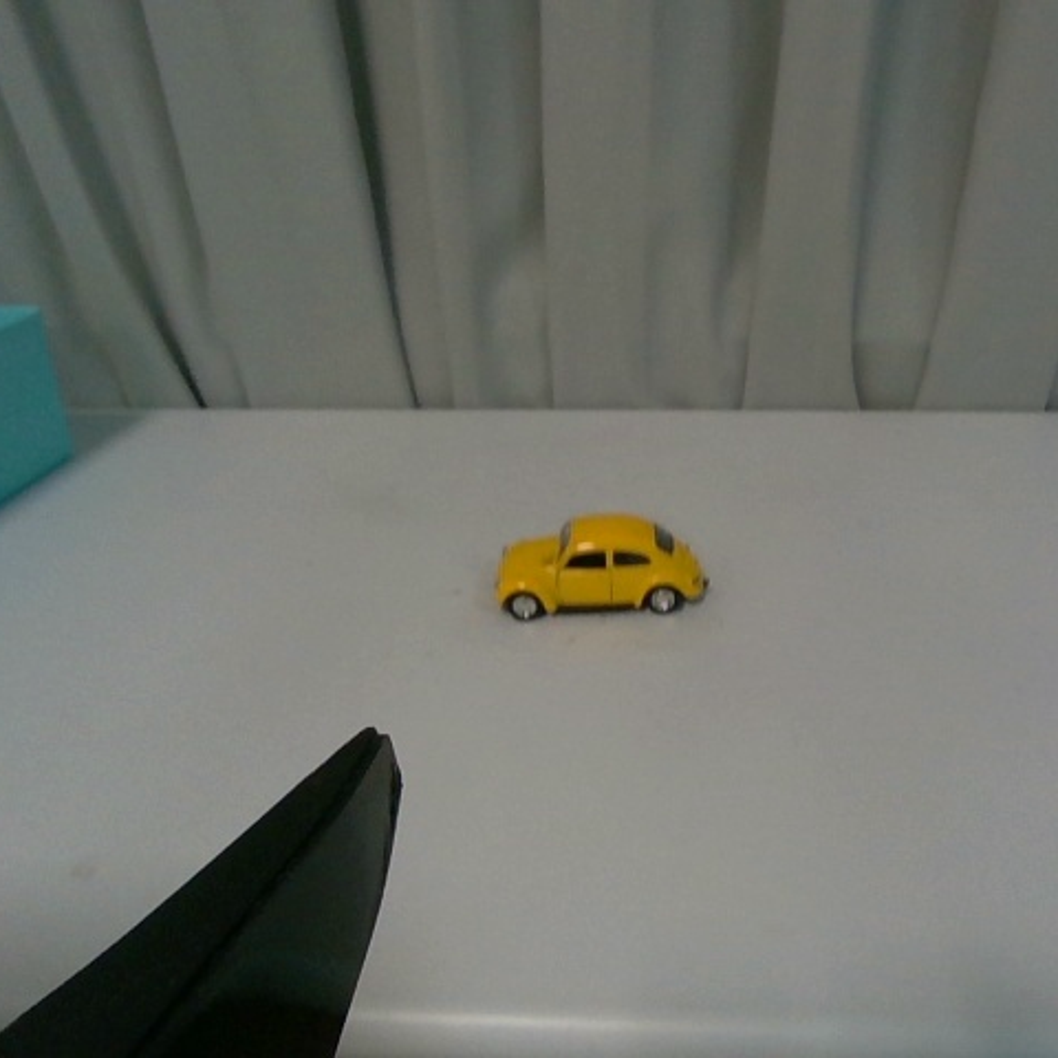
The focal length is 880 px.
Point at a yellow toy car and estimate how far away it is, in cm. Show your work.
Location: (607, 560)
Endpoints: (499, 571), (695, 559)
Size in pixels = √((695 − 499)² + (571 − 559)²) = 196 px
Actual size ≈ 10.4 cm
Depth = focal length × actual size / size in pixels = 880 × 10.4 / 196 = 46.7 cm
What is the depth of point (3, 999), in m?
0.29
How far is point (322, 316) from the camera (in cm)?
62.2
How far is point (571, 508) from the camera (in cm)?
56.3
